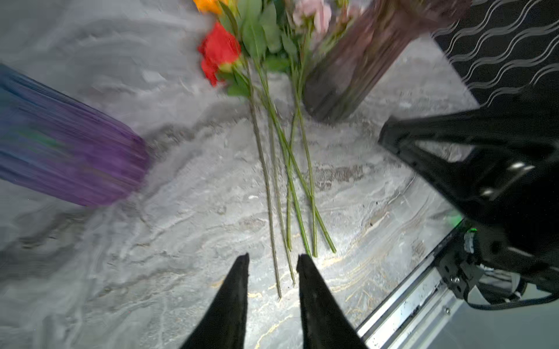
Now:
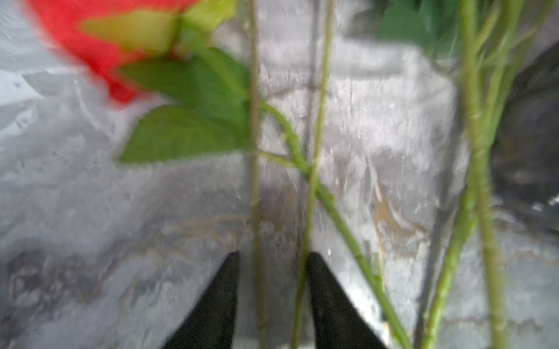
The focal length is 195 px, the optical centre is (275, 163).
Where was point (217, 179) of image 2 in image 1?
[229, 106]
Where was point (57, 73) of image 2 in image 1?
[171, 73]
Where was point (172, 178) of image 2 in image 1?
[215, 105]
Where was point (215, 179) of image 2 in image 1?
[228, 106]
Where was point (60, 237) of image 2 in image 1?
[178, 122]
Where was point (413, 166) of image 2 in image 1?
[285, 104]
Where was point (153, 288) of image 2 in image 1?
[211, 136]
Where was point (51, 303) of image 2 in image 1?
[178, 141]
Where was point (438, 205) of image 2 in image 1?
[292, 114]
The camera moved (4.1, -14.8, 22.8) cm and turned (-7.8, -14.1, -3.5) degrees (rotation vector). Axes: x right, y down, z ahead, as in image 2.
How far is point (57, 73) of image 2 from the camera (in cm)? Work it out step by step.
Same point in image 1: (171, 73)
Lens distortion: small, but non-square pixels can throw off triangulation
Depth by eye ~ 10.9 cm
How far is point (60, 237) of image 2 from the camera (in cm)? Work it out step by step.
Same point in image 1: (178, 122)
Lens distortion: small
With the camera's turn undone = (178, 122) rotated by (7.8, 14.1, 3.5) degrees = (233, 94)
Shift in x = 233 - 60 = 173 px
Pixels from centre = 233 - 275 = -42 px
Depth = (focal length * move right - pixels from centre * move ahead) / shift = (195 * 4.1 - (-42) * 22.8) / 173 = (799.5 - (-957.6)) / 173 = 1757.1 / 173 = 10.2 cm
